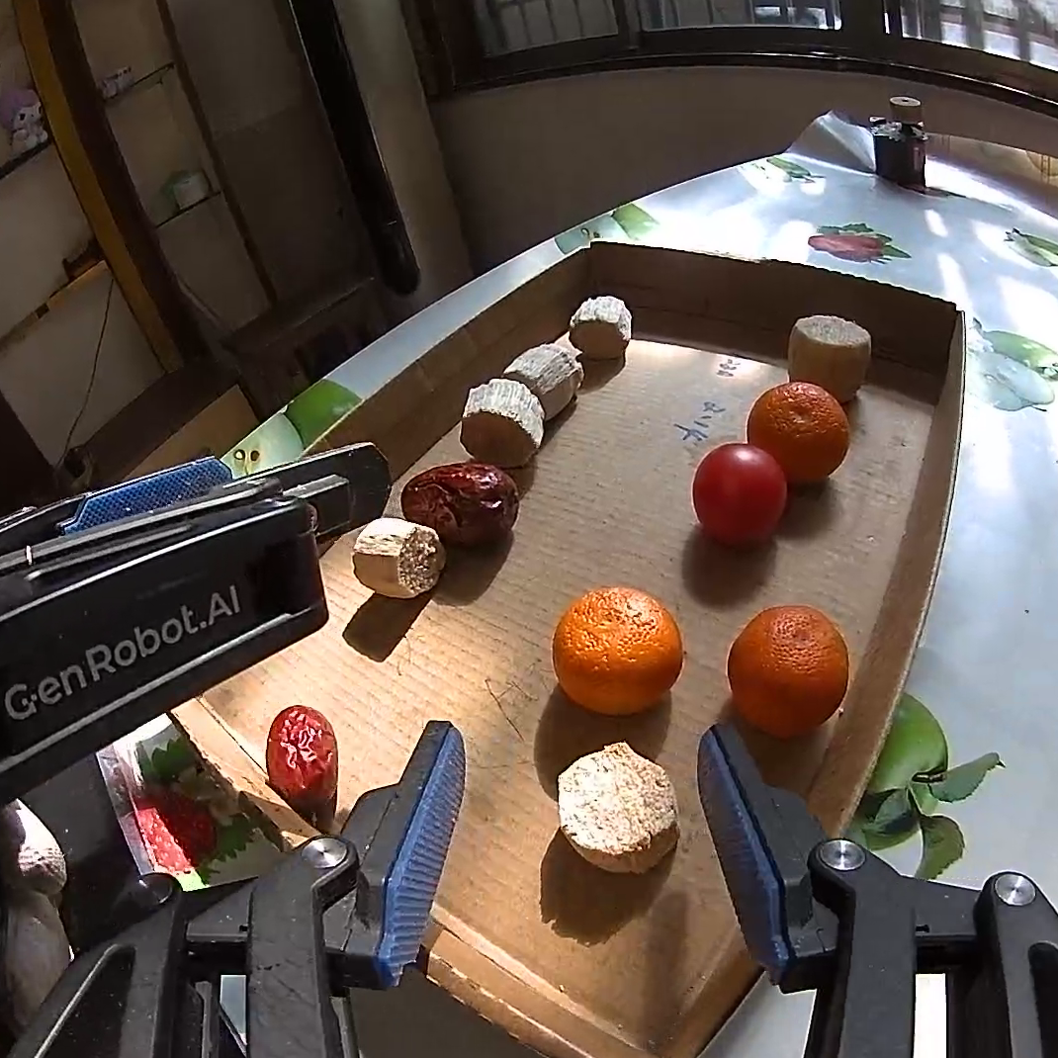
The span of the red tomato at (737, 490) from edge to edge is 3 cm.
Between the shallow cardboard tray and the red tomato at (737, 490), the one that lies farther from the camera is the red tomato.
